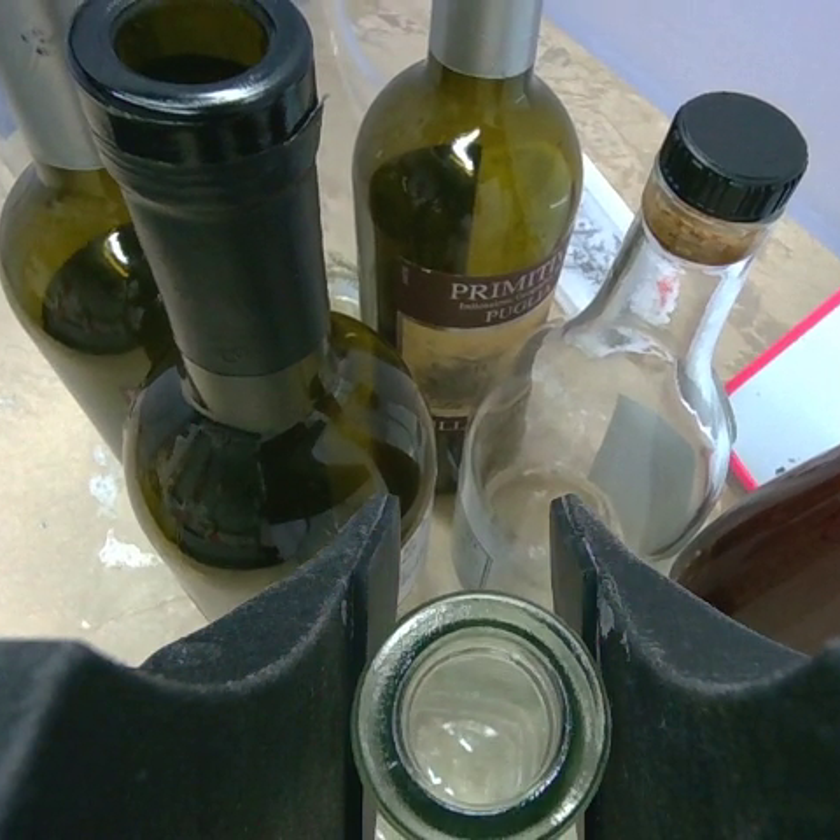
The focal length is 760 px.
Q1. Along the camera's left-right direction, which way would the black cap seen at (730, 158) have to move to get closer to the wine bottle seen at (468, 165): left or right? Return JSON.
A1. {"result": "left"}

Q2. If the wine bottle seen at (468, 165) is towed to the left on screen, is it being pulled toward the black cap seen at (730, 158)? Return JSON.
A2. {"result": "no"}

